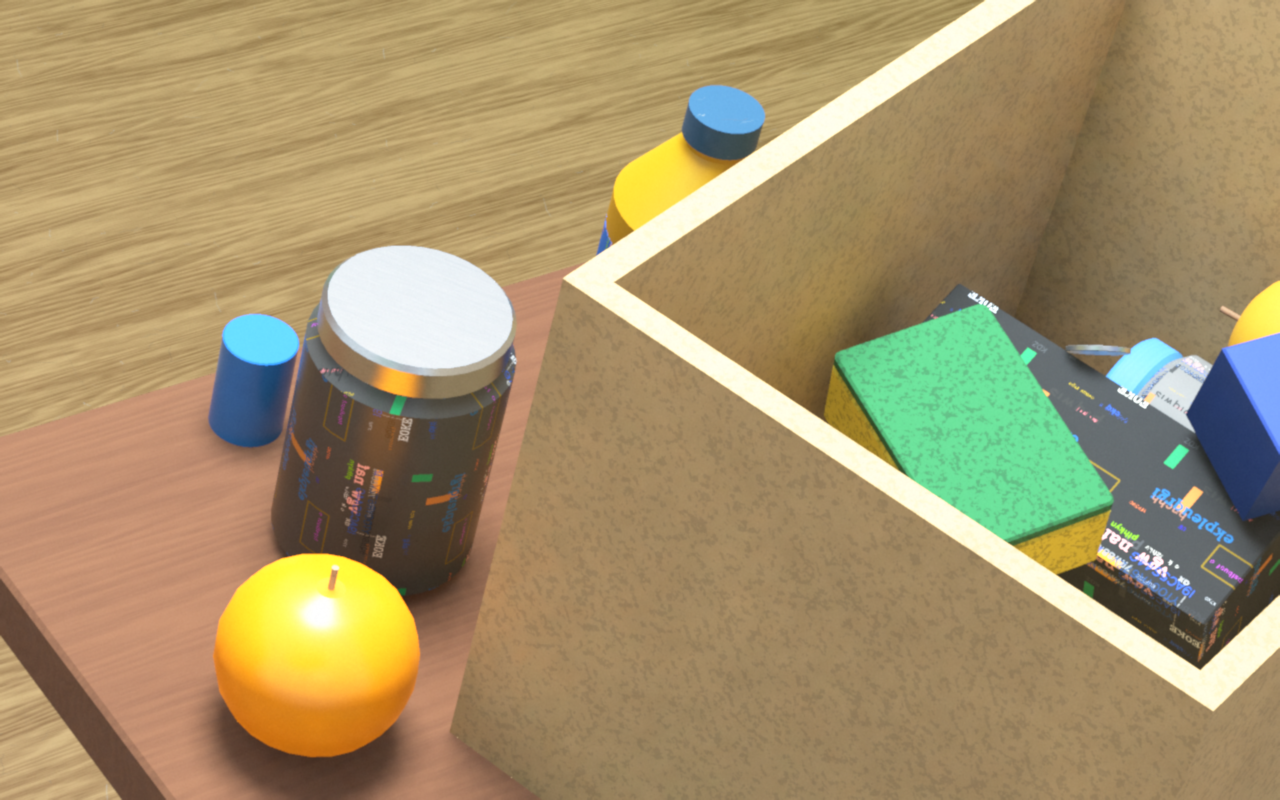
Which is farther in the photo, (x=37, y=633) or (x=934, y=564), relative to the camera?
(x=37, y=633)

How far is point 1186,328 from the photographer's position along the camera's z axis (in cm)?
157.4

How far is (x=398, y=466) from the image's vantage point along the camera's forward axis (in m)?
1.38

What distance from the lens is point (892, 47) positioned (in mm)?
3129

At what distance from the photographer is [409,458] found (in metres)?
1.38

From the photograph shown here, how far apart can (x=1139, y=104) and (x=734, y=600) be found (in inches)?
14.69

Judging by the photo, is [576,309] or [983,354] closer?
[576,309]

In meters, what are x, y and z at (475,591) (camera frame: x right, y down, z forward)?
(-0.063, 0.074, 1.450)

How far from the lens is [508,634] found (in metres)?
1.35

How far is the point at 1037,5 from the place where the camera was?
4.724 ft

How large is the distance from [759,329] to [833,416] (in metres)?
0.05

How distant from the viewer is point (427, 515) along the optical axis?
1405mm

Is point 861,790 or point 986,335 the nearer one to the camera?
point 861,790

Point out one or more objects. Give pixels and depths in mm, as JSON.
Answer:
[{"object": "cylinder", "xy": [253, 380], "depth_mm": 1461}, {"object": "jar", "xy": [396, 415], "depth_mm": 1368}]

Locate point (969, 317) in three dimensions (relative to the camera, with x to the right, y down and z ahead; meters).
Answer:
(0.123, -0.031, 1.407)

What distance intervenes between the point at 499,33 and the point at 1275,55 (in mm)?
1591

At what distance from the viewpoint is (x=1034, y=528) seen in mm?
1351

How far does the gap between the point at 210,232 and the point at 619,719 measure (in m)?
1.49
